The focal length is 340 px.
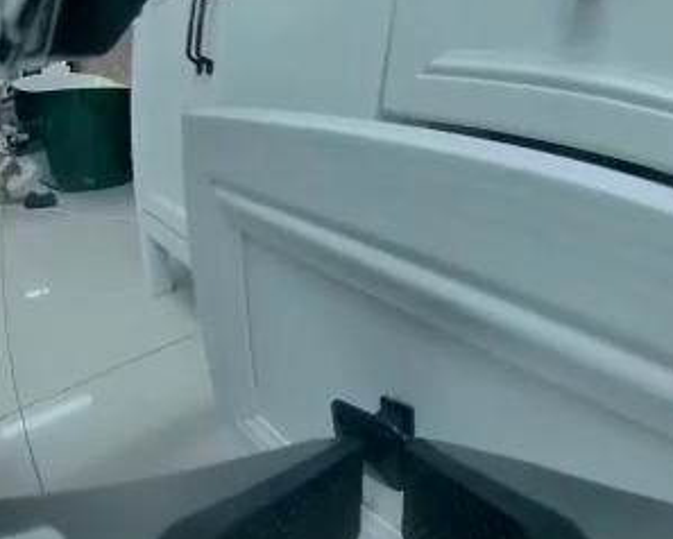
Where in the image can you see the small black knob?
[377,424]

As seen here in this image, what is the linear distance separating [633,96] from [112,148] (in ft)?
6.944

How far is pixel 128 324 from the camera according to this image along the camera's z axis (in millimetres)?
703

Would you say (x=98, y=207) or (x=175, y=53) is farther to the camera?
(x=98, y=207)

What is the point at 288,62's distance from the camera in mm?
304

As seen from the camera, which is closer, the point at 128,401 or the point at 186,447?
the point at 186,447

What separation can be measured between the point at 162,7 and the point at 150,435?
684 millimetres

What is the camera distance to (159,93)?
52.5cm

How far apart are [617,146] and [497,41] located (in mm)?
99

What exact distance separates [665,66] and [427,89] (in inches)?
5.83

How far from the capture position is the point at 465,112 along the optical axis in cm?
20.0

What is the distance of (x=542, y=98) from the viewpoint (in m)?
0.164

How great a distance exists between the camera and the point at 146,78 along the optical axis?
554 millimetres

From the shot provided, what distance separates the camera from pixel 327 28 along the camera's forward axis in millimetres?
263

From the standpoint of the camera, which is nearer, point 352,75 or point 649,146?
point 649,146

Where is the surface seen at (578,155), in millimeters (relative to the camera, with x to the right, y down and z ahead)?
(140, -69, 166)

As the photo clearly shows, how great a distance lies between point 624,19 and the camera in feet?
0.402

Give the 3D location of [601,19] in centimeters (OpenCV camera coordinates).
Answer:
(14.2, -14.2, 13.1)
